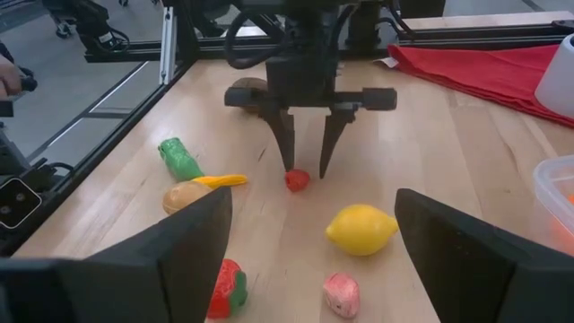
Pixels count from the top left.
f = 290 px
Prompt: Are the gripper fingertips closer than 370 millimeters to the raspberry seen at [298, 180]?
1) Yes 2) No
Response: 1)

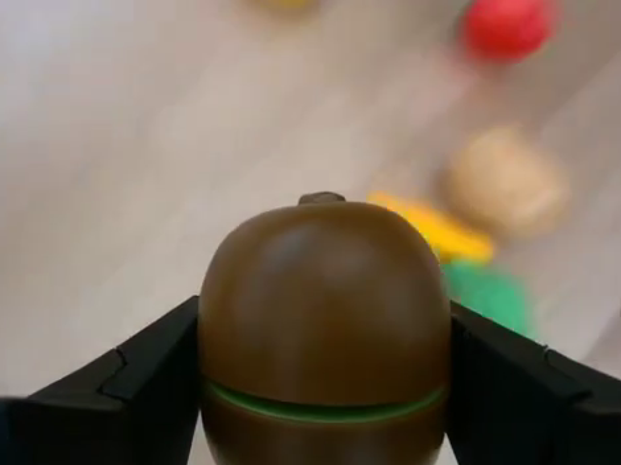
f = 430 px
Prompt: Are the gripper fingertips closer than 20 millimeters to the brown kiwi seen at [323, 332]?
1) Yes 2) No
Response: 2)

